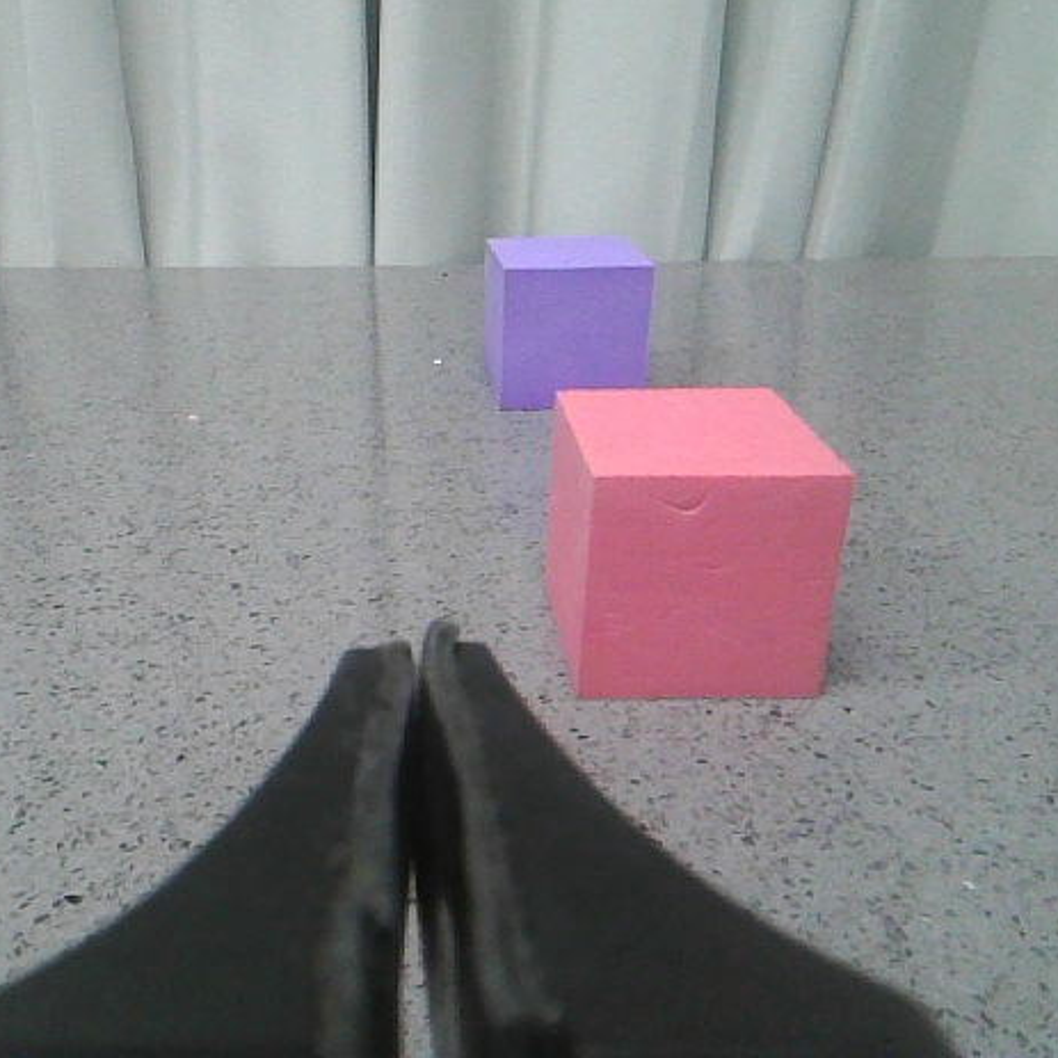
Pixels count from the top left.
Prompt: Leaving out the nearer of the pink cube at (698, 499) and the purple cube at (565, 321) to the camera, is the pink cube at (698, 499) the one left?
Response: No

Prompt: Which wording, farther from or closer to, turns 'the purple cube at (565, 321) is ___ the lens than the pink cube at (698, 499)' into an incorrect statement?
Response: Closer to

